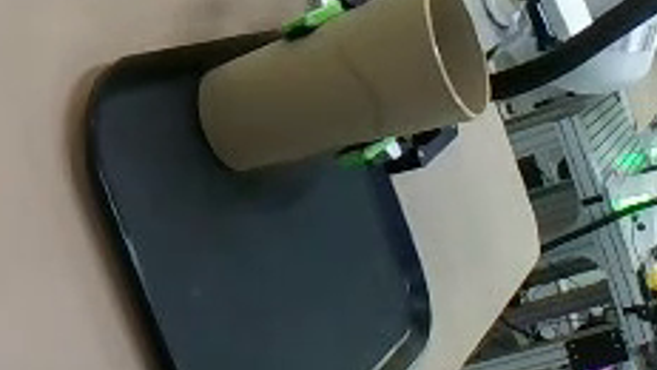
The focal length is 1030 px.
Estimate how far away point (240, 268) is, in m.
0.606
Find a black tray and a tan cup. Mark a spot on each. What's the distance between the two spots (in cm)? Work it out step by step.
Black tray: at (277, 277), depth ≈ 63.9 cm
Tan cup: at (396, 69), depth ≈ 55.1 cm
Offset across the image ≈ 14.1 cm
Depth offset = 63.9 − 55.1 = 8.8 cm
Straight-line distance = √(offset across the image² + depth offset²) = √(14.1² + 8.8²) = 16.6 cm
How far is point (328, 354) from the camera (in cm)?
67.1
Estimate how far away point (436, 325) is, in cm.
85.7
